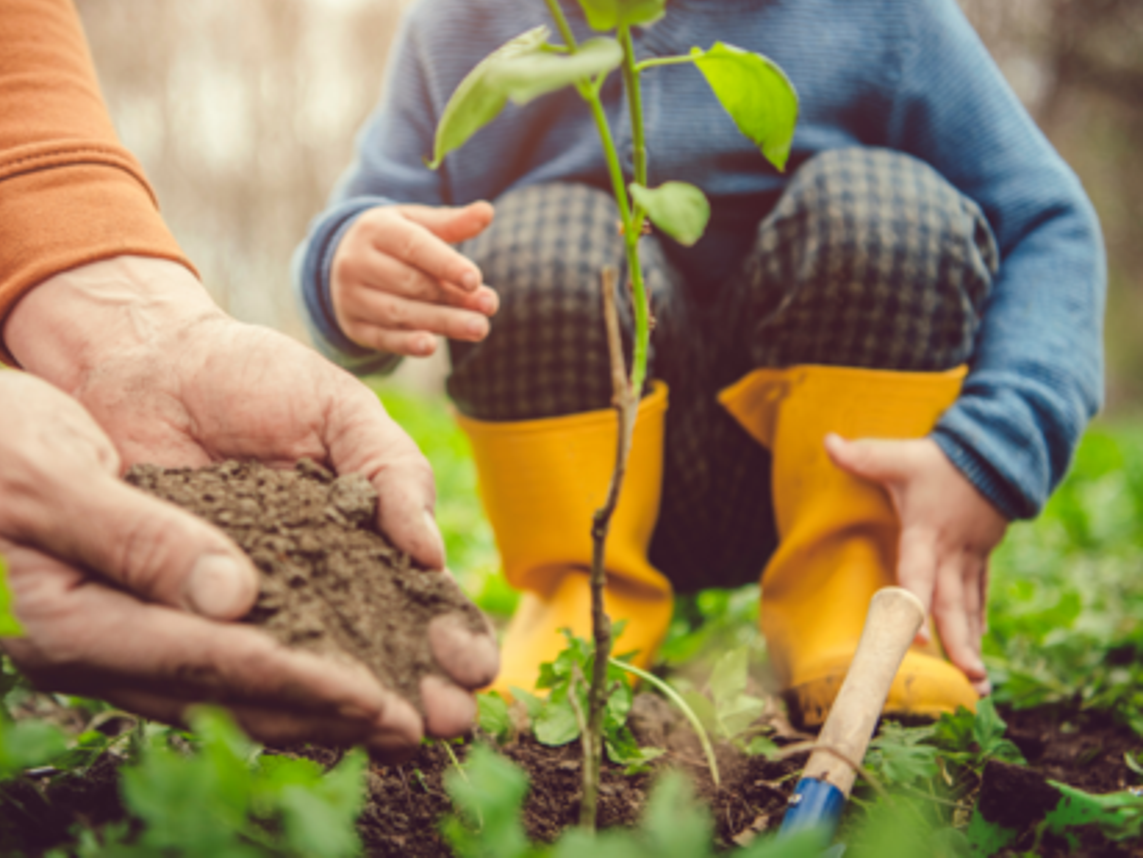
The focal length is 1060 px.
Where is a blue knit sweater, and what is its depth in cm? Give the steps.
Pixel: (850, 98)
Edge pixels: (395, 48), (1099, 254)
Apparent span = √((1099 - 395)² + (254 - 48)²) = 734 px
Actual span ≈ 39.4 cm
Distance = focal length · actual span / apparent span = 1060 · 39.4 / 734 = 56.9 cm
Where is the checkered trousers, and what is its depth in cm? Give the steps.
Pixel: (772, 312)
Edge pixels: (450, 395), (994, 256)
Apparent span = √((994 - 450)² + (395 - 256)²) = 561 px
Actual span ≈ 28.3 cm
Distance = focal length · actual span / apparent span = 1060 · 28.3 / 561 = 53.5 cm
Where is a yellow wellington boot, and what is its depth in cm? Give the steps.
Pixel: (839, 528)
Edge pixels: (822, 720), (825, 367)
Apparent span = √((825 - 822)² + (720 - 367)²) = 353 px
Actual span ≈ 17.0 cm
Distance = focal length · actual span / apparent span = 1060 · 17.0 / 353 = 51.0 cm
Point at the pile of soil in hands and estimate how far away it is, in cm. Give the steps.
Pixel: (323, 565)
Edge pixels: (134, 467), (442, 670)
Apparent span = √((442 - 134)² + (670 - 467)²) = 369 px
Actual span ≈ 11.7 cm
Distance = focal length · actual span / apparent span = 1060 · 11.7 / 369 = 33.6 cm
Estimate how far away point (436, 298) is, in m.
0.46
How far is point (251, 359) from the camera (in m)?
0.39
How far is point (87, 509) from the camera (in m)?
0.30
